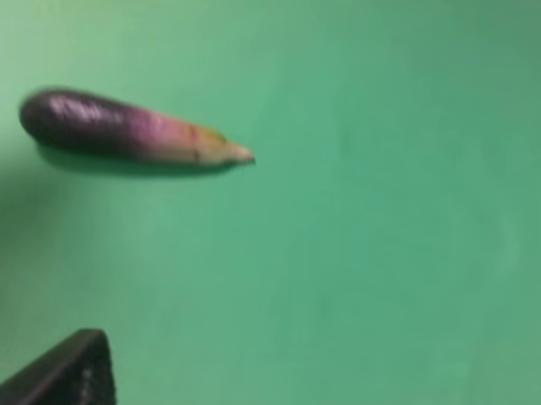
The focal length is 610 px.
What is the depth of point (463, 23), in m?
0.595
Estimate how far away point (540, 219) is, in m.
0.462
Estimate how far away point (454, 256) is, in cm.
43.7
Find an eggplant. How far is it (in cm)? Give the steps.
Pixel: (67, 120)
Edge pixels: (20, 109), (253, 161)
Span in the image = √((253 - 20)² + (161 - 109)²) = 239 px
Actual span ≈ 17.4 cm
Distance = focal length × actual span / span in the image = 610 × 17.4 / 239 = 44.4 cm
